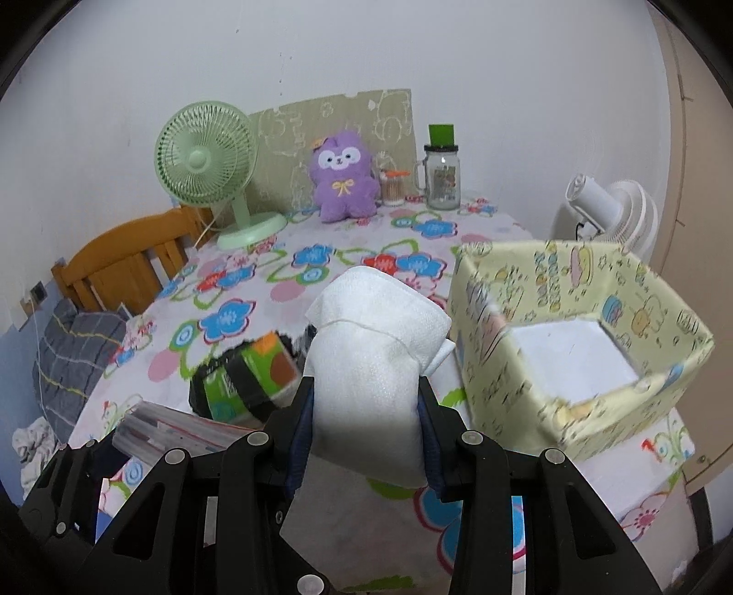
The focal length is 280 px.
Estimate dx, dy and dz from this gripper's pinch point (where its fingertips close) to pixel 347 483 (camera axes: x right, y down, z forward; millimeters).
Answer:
(-12, 82, 42)

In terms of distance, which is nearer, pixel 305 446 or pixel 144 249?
pixel 305 446

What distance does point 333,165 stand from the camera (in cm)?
53.2

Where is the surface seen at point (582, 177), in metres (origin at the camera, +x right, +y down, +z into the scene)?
(0.552, -0.345, 0.492)

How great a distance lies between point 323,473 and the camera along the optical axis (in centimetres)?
18.0

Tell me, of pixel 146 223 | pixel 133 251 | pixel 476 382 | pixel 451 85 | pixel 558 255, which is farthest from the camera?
pixel 133 251

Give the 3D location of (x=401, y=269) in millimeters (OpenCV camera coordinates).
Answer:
(51, -61, 382)

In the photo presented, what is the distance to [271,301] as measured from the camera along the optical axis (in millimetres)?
362

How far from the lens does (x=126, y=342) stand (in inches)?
13.28

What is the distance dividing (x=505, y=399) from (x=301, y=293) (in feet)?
0.97

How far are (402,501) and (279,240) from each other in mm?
513

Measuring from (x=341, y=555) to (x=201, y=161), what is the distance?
1.872 ft

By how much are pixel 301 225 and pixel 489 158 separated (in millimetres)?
509

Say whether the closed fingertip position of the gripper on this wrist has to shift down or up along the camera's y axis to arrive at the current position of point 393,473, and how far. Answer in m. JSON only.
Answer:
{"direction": "down", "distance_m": 0.023}

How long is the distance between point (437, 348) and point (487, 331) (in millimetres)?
45

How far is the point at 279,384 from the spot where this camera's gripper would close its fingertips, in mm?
78

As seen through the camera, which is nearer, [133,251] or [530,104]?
[530,104]

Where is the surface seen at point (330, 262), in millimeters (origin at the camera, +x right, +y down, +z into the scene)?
(-50, -78, 425)

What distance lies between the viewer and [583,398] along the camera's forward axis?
176mm

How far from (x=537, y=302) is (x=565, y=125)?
0.72 metres

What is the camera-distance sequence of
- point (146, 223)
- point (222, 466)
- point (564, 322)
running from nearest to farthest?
point (222, 466) → point (564, 322) → point (146, 223)

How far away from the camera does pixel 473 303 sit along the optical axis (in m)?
0.17

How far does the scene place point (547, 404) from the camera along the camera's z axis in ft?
0.31

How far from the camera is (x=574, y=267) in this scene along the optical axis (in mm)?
206

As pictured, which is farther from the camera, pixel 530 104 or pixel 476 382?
pixel 530 104

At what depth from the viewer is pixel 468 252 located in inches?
7.91

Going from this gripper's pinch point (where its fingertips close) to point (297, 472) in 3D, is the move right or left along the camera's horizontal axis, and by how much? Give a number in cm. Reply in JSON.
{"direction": "left", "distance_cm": 2.1}
